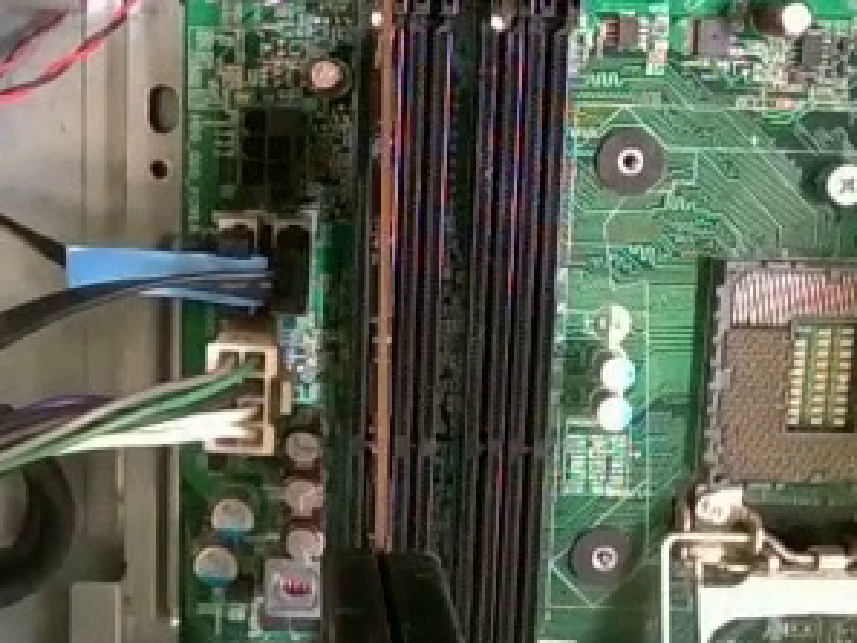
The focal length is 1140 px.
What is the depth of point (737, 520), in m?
0.21
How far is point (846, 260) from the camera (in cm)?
20.5
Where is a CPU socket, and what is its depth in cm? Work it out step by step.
Pixel: (820, 370)
Edges: (823, 478), (829, 265)
Size in pixels = sqrt((829 - 823)^2 + (478 - 265)^2) = 213 px
True size: about 4.0 cm
Distance = focal length * true size / size in pixels = 1140 * 4.0 / 213 = 21.4 cm
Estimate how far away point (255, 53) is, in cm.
20.3
